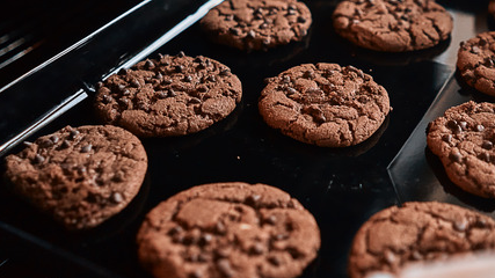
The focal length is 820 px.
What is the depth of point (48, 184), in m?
0.414
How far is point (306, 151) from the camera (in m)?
0.465
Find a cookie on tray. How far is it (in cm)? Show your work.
Location: (227, 241)
Edge pixels: (139, 253), (318, 232)
Apparent size = √((318 − 139)² + (253 − 232)²) = 180 px
Physical size ≈ 8.3 cm
Depth = focal length × physical size ÷ apparent size = 820 × 8.3 ÷ 180 = 37.8 cm
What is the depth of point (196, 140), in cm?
47.0
